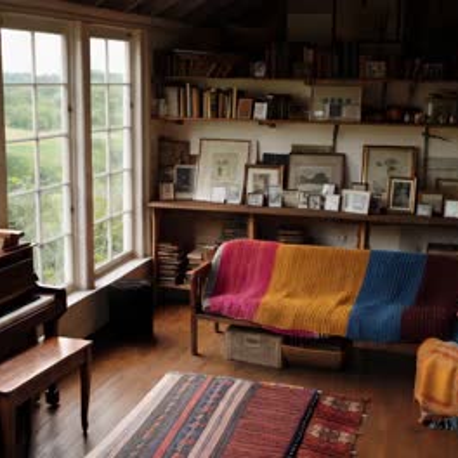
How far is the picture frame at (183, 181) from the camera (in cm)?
672.3
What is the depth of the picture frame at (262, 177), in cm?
652.0
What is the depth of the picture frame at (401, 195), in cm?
618.8
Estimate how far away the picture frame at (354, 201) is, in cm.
618.8
